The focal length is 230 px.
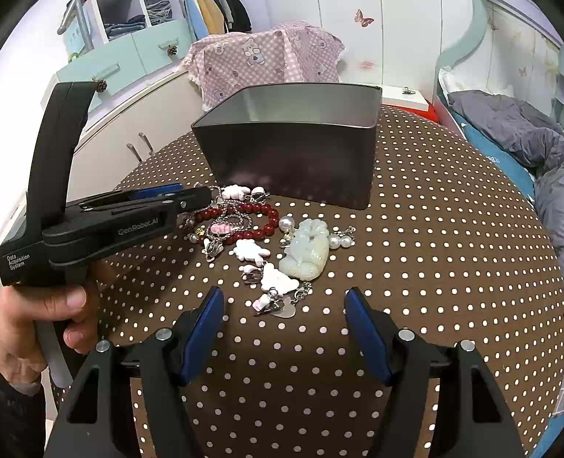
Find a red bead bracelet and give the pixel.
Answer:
[248,221]

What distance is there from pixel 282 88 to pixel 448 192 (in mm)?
185

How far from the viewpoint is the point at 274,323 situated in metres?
0.123

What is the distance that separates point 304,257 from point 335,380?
0.243ft

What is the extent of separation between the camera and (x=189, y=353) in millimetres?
63

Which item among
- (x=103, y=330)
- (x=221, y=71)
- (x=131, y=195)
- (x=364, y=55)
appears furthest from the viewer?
(x=364, y=55)

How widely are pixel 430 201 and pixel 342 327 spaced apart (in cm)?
12.6

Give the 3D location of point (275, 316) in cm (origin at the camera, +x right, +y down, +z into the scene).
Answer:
(-0.4, 5.1, 12.5)

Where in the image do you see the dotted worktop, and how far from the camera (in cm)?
(431, 250), 13.1 cm

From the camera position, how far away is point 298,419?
85 millimetres

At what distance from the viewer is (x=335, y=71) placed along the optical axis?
1063mm

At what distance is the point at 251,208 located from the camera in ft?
0.587

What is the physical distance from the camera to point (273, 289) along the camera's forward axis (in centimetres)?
12.8

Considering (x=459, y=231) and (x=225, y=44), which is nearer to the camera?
(x=459, y=231)

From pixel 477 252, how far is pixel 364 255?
93mm

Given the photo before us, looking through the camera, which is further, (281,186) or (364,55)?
(364,55)

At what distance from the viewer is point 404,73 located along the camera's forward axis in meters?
1.073

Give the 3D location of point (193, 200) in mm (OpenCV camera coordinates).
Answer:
(-67, -22, 163)

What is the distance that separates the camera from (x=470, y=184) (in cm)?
16.1

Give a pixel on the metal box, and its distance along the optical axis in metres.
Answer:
[291, 159], 0.153 metres
